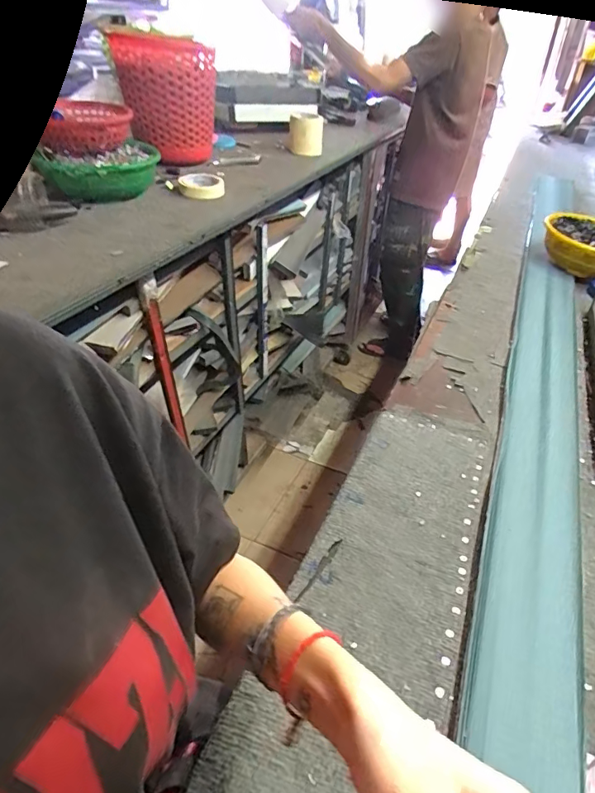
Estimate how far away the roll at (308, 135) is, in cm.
138.3
